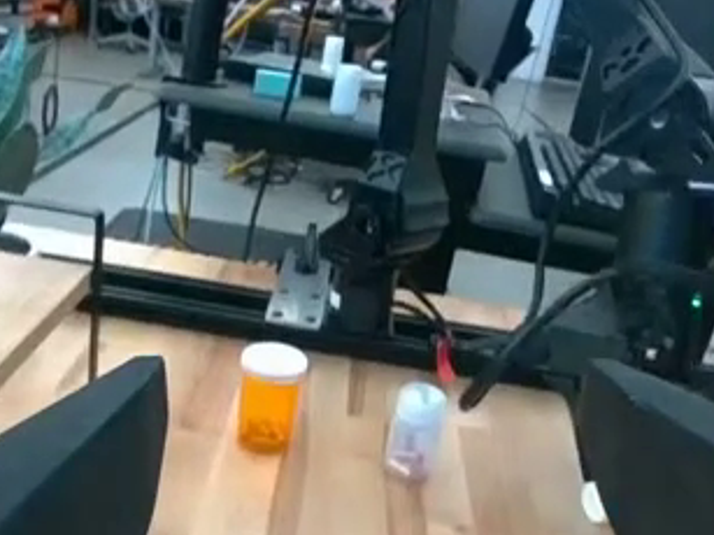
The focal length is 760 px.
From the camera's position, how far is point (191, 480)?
0.476 metres

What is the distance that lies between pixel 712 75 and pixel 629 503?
46.6 cm

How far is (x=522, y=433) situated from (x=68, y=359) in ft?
1.178

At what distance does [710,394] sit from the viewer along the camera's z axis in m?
0.454

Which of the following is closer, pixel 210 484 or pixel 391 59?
pixel 210 484

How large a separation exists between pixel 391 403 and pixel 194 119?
546 mm

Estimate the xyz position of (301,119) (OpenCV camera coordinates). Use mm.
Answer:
(-72, -187, 952)

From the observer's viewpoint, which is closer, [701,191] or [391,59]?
[701,191]

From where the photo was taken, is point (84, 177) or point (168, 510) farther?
point (84, 177)

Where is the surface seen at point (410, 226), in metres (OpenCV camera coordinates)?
(0.043, -0.033, 0.621)

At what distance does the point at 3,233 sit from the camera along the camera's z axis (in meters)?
0.575

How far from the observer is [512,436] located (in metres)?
0.591

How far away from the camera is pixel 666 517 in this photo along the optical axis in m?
0.087

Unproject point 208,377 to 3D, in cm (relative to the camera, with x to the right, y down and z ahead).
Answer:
(-11.9, 8.7, 59.2)

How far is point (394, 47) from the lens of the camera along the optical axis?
1.962ft

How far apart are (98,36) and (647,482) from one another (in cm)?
505.1

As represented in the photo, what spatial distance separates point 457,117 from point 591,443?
957 mm

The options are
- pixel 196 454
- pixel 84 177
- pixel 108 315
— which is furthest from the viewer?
pixel 84 177

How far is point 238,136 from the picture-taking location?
0.985 m

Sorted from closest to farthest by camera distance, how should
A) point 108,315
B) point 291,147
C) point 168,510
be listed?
point 168,510, point 108,315, point 291,147

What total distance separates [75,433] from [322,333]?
586 mm

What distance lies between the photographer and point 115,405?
0.086 metres

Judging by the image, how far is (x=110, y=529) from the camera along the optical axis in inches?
3.26
